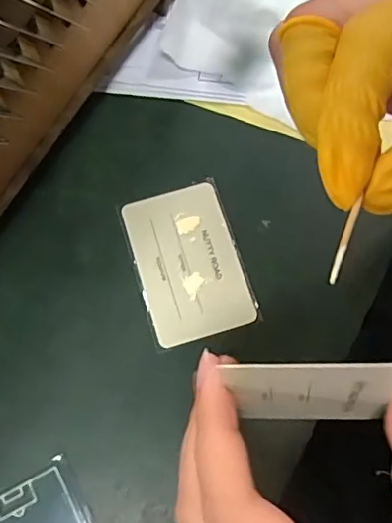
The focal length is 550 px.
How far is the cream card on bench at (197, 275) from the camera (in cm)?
30.0
